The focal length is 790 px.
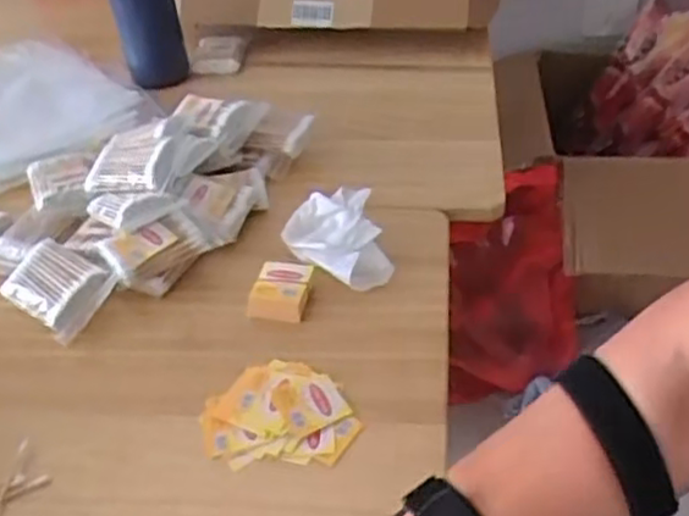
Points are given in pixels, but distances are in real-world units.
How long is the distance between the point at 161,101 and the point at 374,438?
0.509 metres

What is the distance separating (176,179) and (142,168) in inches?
1.22

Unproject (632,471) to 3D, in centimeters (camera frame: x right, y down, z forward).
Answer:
(12.1, 9.0, 33.6)

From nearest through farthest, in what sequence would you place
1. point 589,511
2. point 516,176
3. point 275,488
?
point 589,511, point 275,488, point 516,176

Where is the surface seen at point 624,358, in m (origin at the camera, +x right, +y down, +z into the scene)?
(0.118, 0.042, 0.333)

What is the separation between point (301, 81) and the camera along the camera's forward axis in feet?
2.898

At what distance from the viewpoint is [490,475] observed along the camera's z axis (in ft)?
1.084

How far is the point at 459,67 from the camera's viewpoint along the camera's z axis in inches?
35.00

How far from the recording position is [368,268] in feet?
2.034

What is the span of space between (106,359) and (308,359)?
14.9 centimetres

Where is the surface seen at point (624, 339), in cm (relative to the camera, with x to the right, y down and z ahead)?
(12.0, 3.5, 34.0)

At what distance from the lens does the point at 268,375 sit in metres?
0.554

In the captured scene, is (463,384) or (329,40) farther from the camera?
(463,384)

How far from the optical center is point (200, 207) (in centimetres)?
66.3

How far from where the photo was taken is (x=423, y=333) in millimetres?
576

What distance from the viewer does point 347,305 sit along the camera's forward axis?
1.991 ft

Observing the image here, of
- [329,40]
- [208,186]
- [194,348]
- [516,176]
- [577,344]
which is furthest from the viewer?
[577,344]

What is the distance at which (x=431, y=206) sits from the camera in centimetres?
69.9

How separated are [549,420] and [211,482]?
9.61 inches

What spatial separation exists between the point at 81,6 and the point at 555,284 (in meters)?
0.853

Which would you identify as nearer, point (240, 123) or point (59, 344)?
point (59, 344)

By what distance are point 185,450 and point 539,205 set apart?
2.430ft

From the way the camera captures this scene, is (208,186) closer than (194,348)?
No
